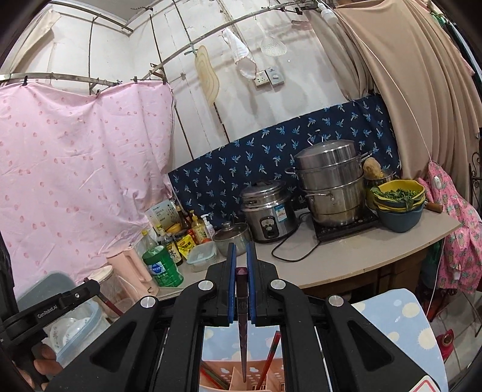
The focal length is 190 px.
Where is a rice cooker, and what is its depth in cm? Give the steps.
Position in the image: (267, 207)
Opposite edges: (245, 216), (292, 204)
Apparent size = √((292 - 245)² + (216 - 204)²) = 49 px
Actual size ≈ 22.5 cm
Distance from the camera = focal length × actual size / apparent size = 190 × 22.5 / 49 = 87.2 cm
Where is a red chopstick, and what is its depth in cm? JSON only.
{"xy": [271, 354], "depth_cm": 20.9}
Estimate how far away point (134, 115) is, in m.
0.891
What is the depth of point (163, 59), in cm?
101.7
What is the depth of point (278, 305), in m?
0.069
